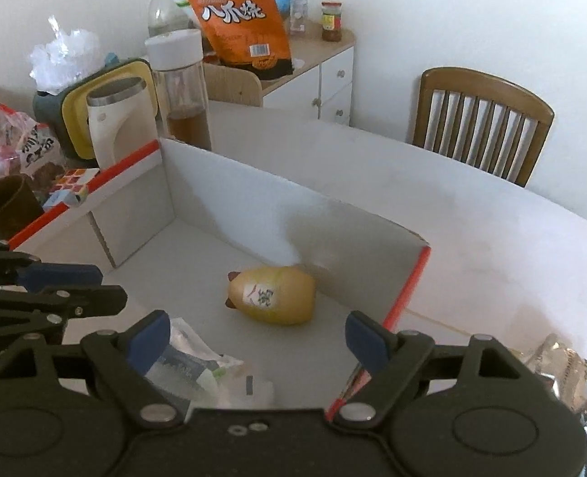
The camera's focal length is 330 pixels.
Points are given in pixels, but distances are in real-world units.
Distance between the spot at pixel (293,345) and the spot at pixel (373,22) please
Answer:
approx. 40.9 in
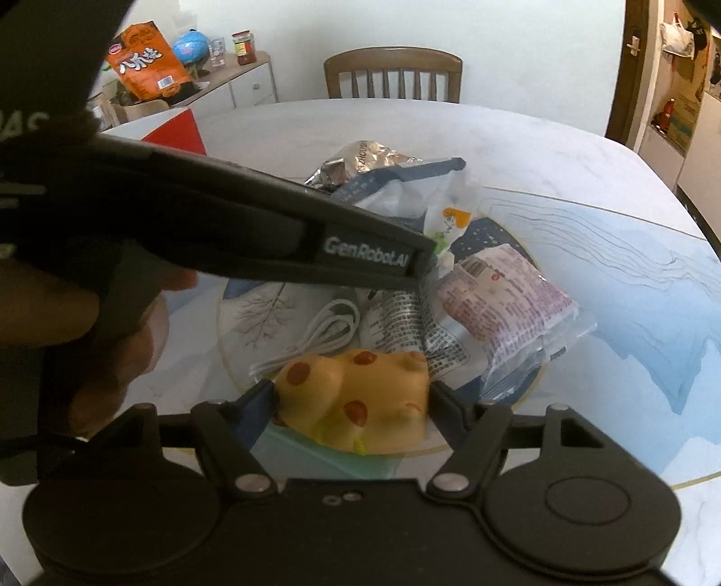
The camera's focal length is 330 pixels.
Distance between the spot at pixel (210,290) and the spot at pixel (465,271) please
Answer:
approx. 7.3 in
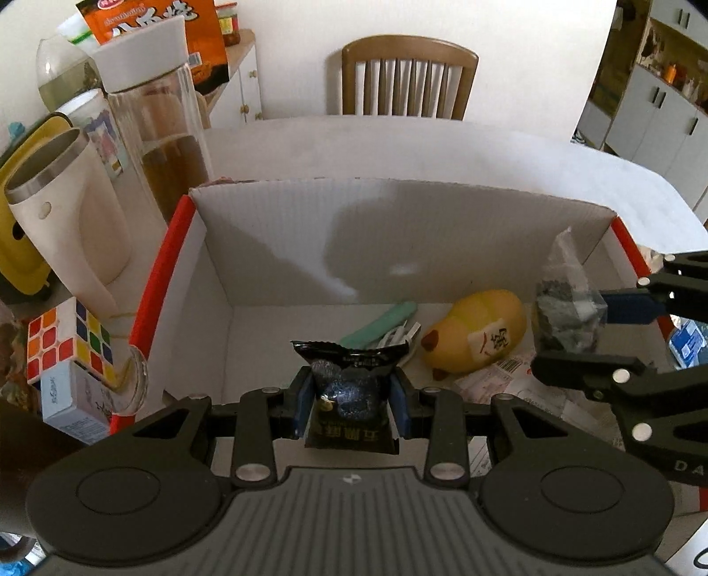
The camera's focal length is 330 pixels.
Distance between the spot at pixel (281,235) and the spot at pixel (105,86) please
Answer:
approx. 6.6 in
